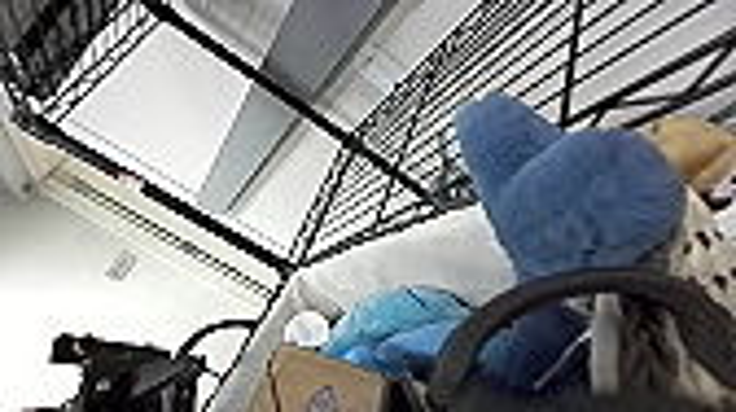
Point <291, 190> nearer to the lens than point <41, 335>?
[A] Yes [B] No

A

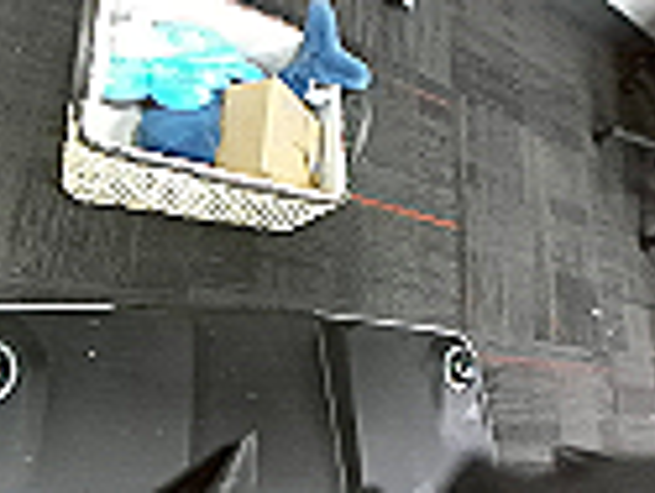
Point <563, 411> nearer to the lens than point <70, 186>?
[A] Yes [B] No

B

